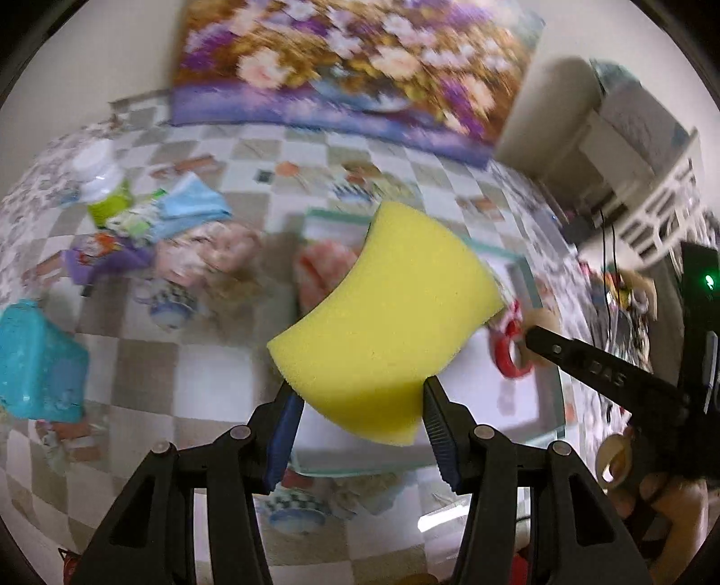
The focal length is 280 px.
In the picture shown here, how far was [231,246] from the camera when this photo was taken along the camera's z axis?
0.220 metres

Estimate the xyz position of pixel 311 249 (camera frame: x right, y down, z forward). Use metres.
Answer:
(-0.036, -0.045, 0.204)

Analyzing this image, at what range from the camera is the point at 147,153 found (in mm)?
274

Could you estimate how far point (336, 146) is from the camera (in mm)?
367

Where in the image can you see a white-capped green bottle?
[105,189]

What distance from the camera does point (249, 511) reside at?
0.157 ft

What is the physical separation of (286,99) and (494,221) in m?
0.388

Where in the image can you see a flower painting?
(356, 68)

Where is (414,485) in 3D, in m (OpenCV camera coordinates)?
(0.048, 0.151, 0.199)

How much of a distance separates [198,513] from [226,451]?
0.164m

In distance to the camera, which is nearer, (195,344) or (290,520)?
(290,520)

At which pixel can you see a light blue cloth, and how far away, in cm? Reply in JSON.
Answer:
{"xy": [193, 204], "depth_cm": 21.5}

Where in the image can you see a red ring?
(510, 351)

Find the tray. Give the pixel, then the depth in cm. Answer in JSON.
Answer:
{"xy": [546, 405], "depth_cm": 26.3}

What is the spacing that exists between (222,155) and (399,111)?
289 millimetres

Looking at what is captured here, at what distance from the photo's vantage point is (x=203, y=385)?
0.190 m

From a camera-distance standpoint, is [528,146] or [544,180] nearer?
[528,146]

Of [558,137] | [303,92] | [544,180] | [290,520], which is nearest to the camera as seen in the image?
[290,520]

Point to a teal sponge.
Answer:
(39, 359)

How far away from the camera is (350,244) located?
0.929 ft

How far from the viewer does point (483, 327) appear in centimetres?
28.8

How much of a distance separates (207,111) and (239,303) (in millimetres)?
355

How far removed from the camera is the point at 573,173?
548 mm
